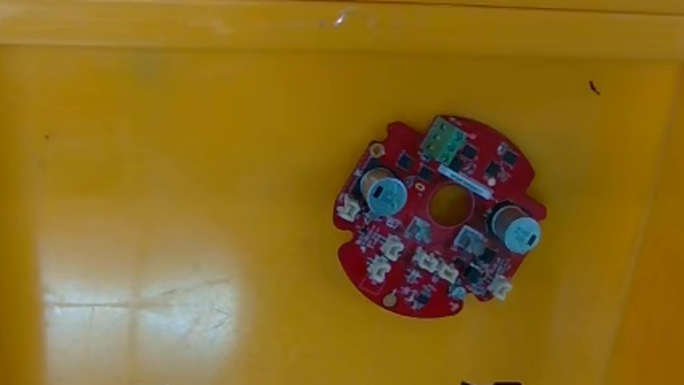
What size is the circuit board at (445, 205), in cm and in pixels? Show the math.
True size: about 9.2 cm
Edge pixels: (385, 309), (491, 128)
Size in pixels = sqrt((491 - 385)^2 + (309 - 128)^2) = 210 px
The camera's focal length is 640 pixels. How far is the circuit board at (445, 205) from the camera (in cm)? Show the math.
Distance from the camera = focal length * true size / size in pixels = 640 * 9.2 / 210 = 28.0 cm
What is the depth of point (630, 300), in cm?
30.5
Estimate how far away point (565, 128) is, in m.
0.27
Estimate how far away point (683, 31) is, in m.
0.19
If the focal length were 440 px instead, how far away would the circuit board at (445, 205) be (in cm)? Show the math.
Distance from the camera = focal length * true size / size in pixels = 440 * 9.2 / 210 = 19.3 cm
